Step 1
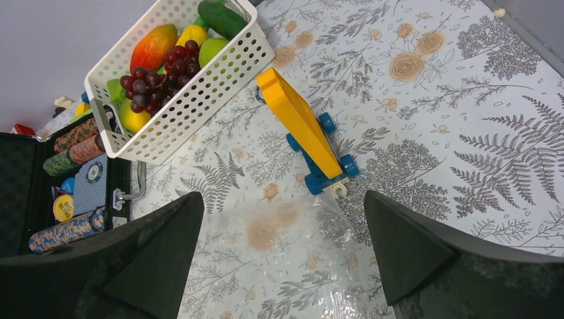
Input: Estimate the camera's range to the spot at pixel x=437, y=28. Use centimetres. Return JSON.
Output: {"result_cm": 35.6}
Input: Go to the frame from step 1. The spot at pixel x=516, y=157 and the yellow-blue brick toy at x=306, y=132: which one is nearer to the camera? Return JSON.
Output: {"result": "yellow-blue brick toy at x=306, y=132"}
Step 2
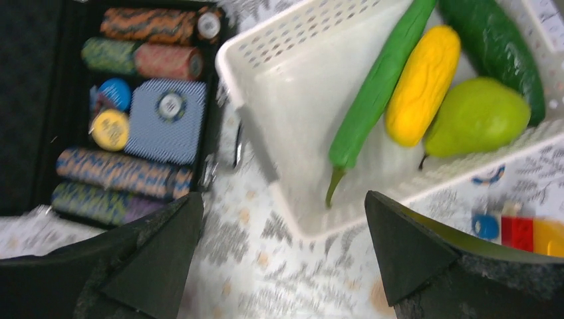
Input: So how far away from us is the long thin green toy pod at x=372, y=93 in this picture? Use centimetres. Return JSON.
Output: {"result_cm": 30.7}
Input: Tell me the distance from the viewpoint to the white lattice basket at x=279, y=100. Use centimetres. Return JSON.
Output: {"result_cm": 35.3}
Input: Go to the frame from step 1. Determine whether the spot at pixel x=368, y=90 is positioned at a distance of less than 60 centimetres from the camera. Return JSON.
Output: {"result": true}
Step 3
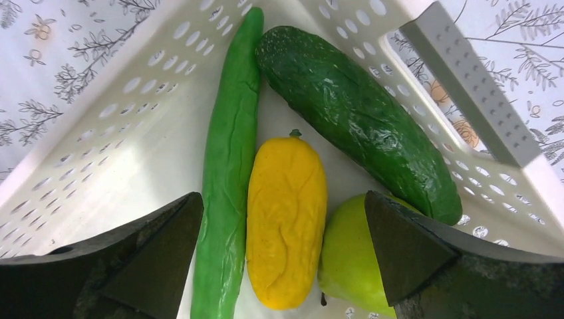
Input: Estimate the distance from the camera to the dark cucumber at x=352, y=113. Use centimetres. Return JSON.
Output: {"result_cm": 15.2}
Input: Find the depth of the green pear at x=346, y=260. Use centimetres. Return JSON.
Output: {"result_cm": 16.3}
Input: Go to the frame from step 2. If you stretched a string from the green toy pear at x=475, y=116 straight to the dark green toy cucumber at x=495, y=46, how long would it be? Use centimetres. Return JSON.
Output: {"result_cm": 8.1}
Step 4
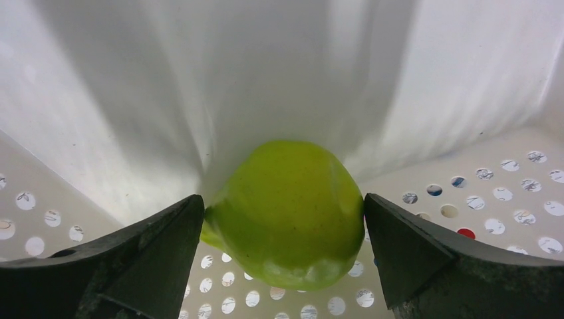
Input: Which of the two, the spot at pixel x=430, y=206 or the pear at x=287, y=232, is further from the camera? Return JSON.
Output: {"result": "spot at pixel x=430, y=206"}
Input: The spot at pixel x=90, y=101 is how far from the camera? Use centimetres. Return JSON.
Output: {"result_cm": 12.6}
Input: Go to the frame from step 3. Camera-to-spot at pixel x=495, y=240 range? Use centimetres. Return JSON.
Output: {"result_cm": 17.3}
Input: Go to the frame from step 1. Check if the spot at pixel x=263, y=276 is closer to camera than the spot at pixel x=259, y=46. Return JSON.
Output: {"result": true}
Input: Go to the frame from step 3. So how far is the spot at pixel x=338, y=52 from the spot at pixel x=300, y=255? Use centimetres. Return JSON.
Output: {"result_cm": 11.5}
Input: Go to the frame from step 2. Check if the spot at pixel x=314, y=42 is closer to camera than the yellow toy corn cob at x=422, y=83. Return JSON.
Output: {"result": false}
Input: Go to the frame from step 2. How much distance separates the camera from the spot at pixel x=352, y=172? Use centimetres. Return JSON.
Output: {"result_cm": 33.6}
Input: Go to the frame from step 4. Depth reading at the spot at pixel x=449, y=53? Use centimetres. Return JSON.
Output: {"result_cm": 13.6}
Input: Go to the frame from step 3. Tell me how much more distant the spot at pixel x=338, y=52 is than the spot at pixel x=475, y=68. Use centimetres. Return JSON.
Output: {"result_cm": 4.6}
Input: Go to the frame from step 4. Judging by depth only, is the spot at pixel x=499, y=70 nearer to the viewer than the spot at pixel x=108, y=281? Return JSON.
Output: {"result": false}
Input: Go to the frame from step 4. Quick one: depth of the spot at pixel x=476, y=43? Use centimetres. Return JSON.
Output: {"result_cm": 13.4}
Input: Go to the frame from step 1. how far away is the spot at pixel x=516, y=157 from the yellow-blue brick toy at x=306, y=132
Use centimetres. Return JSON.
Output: {"result_cm": 22.0}
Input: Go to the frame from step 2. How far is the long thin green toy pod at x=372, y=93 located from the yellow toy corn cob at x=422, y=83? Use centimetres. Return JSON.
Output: {"result_cm": 4.9}
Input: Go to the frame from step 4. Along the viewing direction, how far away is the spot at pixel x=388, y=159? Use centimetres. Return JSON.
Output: {"result_cm": 17.7}
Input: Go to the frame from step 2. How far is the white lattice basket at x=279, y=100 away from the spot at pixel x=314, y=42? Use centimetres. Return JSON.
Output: {"result_cm": 7.7}
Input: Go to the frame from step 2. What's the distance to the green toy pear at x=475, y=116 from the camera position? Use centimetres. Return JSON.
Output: {"result_cm": 25.4}
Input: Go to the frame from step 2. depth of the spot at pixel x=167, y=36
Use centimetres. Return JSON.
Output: {"result_cm": 34.0}
